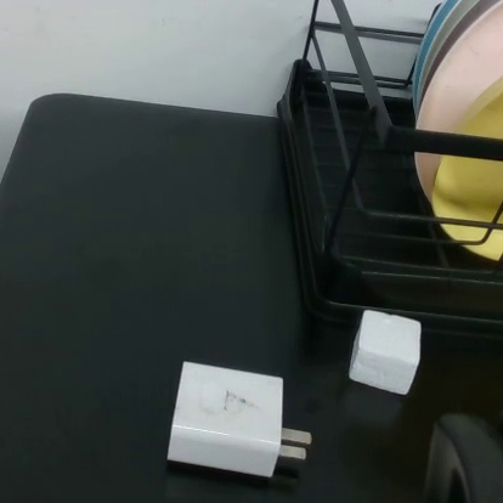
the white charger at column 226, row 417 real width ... 4.9 centimetres
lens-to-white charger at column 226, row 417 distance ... 35.9 centimetres
